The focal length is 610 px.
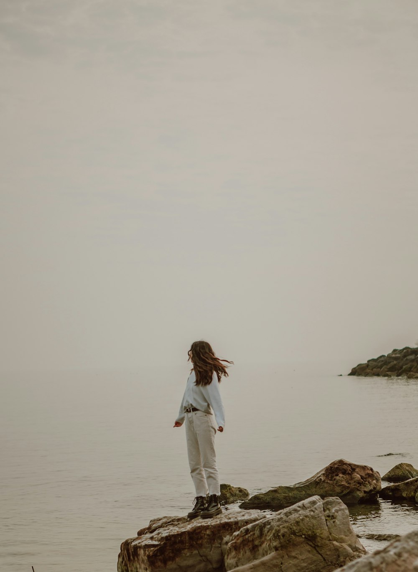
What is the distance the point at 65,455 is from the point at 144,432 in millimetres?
10433

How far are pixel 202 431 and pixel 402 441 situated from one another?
22.5 metres

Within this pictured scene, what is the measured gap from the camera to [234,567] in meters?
7.94

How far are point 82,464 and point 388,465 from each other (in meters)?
12.4

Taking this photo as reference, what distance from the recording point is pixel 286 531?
7570 mm

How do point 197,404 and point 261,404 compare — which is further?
point 261,404

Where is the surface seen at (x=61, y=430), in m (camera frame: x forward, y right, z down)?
(41.22, -9.95, 9.71)

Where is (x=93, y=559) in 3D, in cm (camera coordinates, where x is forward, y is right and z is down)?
(1187, -223, 530)

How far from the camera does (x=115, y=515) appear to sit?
15.6m

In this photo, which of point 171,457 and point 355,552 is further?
point 171,457

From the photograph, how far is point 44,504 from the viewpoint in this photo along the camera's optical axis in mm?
17453

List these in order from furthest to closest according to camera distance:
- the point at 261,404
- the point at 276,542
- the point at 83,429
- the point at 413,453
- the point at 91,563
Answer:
the point at 261,404 → the point at 83,429 → the point at 413,453 → the point at 91,563 → the point at 276,542

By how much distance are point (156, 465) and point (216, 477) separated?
16.5 meters

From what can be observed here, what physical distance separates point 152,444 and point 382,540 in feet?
76.4

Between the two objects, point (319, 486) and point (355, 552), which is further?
point (319, 486)

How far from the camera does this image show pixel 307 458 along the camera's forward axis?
947 inches

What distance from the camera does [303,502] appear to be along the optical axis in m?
8.01

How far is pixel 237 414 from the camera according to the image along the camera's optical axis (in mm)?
49812

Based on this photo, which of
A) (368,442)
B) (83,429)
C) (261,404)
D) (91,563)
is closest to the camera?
(91,563)

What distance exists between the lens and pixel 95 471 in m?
23.7

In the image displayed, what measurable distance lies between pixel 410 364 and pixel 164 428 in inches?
1843

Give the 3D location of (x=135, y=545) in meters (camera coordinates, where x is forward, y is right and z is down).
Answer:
(8.79, -1.05, 3.72)

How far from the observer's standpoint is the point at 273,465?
2248cm
